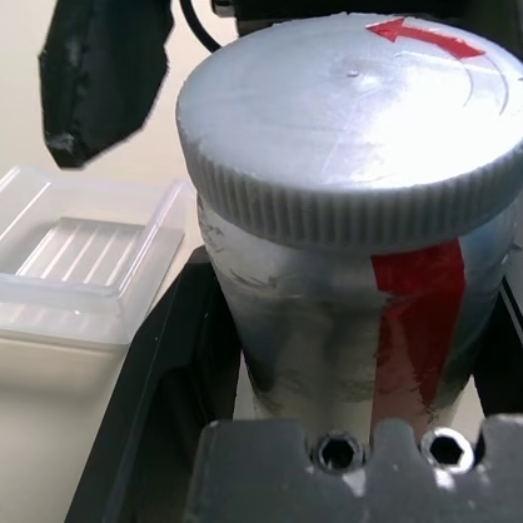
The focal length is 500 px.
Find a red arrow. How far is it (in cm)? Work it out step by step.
Location: (390, 29)
Endpoints: (375, 24), (483, 52)
Size in pixels = sqrt((483 - 375)^2 + (52 - 24)^2) = 112 px
True size ≈ 2.1 cm
Distance = focal length * true size / size in pixels = 500 * 2.1 / 112 = 9.4 cm
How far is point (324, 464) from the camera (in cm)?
6.5
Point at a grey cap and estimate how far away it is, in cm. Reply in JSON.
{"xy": [370, 134], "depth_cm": 6.8}
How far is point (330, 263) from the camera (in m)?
0.07
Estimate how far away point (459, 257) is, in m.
0.07
